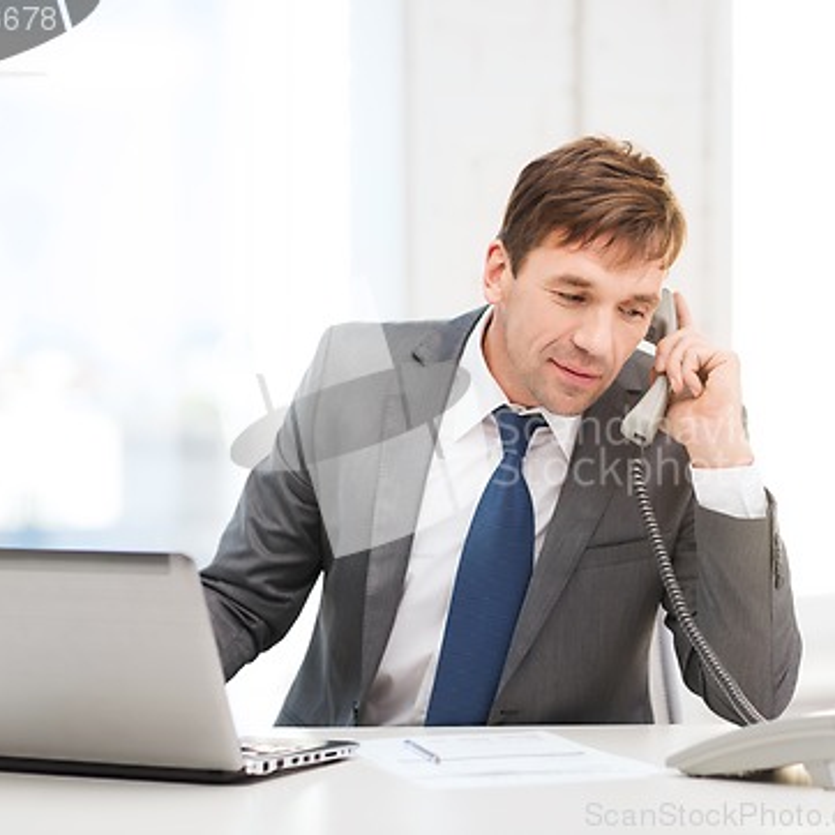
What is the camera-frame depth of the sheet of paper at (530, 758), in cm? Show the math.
Edge pixels: (372, 764), (654, 764)
Actual size across the line of sight ≈ 22.3 cm
Size in pixels = 654 - 372 = 282 px
Focal length ≈ 2760 px
Depth = focal length · actual size / size in pixels = 2760 · 22.3 / 282 = 218.3 cm
